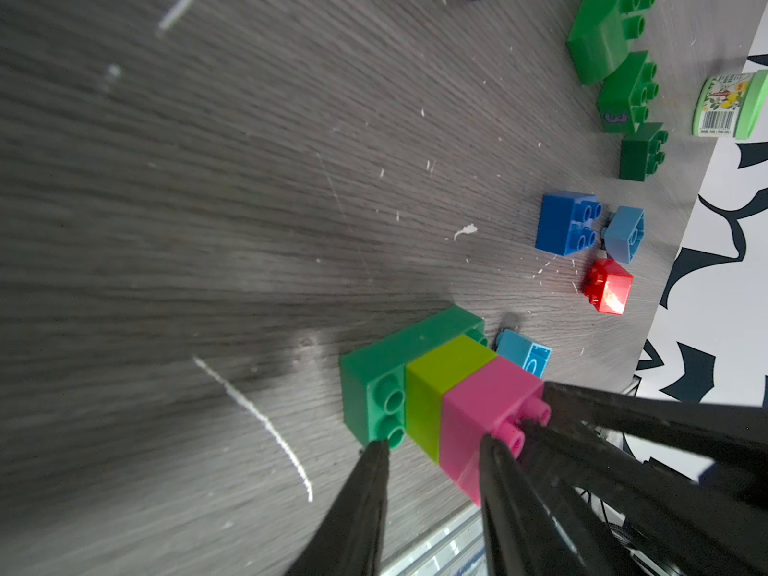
1. Suppose a hand passes sideways just in front of the lens, blocking the blue brick at pixel (x=570, y=210) later than the lime brick at pixel (x=449, y=365). From which side, right or left, did it enter?
left
2. If a banner gradually covered the image from the bottom up, which of the blue brick at pixel (x=570, y=210) or the lime brick at pixel (x=449, y=365) would be hidden first?
the lime brick
3. Reading this photo left to right like a line of text, which comes first, the lime brick at pixel (x=449, y=365) or the blue brick at pixel (x=570, y=210)?
the lime brick
4. Turn the image a quarter turn counterclockwise. Which of the blue brick at pixel (x=570, y=210) or the lime brick at pixel (x=449, y=365) would then be further left?
the blue brick
